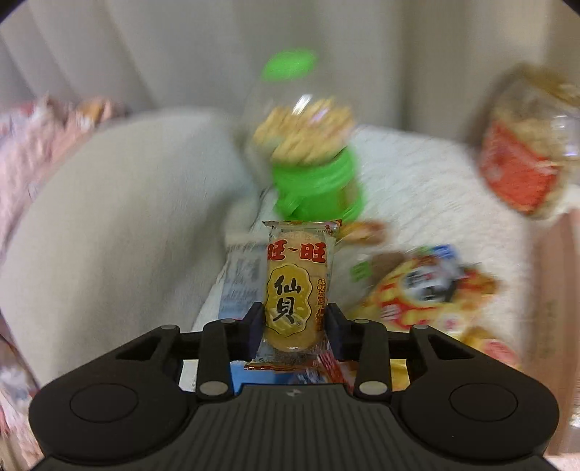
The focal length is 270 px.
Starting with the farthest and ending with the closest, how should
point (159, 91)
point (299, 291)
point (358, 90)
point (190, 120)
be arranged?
1. point (358, 90)
2. point (159, 91)
3. point (190, 120)
4. point (299, 291)

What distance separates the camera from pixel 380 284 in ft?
0.619

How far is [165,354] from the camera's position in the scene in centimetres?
6.8

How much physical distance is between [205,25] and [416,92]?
282 millimetres

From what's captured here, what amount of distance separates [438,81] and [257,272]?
0.300 meters

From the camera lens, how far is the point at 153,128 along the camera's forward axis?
0.638 feet

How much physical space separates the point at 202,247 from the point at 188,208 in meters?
0.041

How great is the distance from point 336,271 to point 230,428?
191 mm

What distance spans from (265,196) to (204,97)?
16.5 centimetres

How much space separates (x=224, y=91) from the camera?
32.4 centimetres

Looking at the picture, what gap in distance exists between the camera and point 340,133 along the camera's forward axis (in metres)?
0.178

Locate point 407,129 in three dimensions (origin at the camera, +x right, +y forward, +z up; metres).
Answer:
(0.166, 0.337, 0.160)

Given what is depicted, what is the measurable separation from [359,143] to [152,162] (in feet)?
0.795

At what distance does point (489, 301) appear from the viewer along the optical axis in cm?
11.9

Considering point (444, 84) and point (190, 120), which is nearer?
point (190, 120)

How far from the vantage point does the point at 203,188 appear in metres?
0.195

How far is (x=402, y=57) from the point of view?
249 mm

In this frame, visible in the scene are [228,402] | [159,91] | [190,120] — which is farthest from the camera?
[159,91]

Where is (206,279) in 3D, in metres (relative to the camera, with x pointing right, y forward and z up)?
(-0.077, 0.232, -0.033)

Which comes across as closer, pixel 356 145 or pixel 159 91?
pixel 159 91

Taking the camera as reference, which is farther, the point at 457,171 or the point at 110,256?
the point at 457,171

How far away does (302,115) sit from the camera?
0.556 ft

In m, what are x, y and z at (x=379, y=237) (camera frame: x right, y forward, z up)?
(0.074, 0.219, 0.003)
